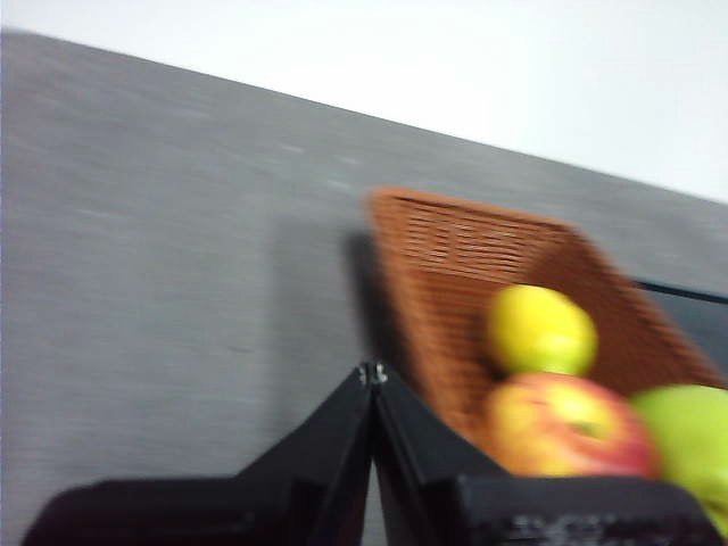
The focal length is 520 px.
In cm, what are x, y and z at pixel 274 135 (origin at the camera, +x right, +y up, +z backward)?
(-11.1, 15.7, -58.7)

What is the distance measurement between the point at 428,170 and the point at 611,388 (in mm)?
375

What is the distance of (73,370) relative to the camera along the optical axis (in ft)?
0.83

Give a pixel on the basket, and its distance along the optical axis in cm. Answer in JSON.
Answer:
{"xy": [455, 245], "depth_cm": 41.7}

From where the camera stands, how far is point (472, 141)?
0.81 metres

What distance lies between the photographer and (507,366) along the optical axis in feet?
1.02

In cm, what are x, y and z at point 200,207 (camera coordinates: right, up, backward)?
(-13.6, 5.3, -41.1)

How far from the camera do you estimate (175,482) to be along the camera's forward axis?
0.06 m

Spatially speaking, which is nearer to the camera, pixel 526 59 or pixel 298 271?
pixel 298 271

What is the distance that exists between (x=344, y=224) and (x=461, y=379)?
198 mm

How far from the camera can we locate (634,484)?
0.06m

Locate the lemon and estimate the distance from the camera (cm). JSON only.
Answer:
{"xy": [543, 330], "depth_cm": 29.7}

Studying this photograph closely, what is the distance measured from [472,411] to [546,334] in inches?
2.38

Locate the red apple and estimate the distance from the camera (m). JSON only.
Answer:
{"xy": [569, 428], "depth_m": 0.219}

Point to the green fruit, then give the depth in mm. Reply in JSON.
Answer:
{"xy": [687, 438], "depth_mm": 233}

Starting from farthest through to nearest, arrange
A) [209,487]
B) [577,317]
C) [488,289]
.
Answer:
[488,289], [577,317], [209,487]

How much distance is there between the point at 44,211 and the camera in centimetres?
34.8

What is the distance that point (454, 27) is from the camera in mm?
708

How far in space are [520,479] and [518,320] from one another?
263mm

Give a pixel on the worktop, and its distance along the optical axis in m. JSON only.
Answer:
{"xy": [172, 228], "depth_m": 0.377}

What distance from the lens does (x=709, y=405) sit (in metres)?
0.25

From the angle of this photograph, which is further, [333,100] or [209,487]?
[333,100]
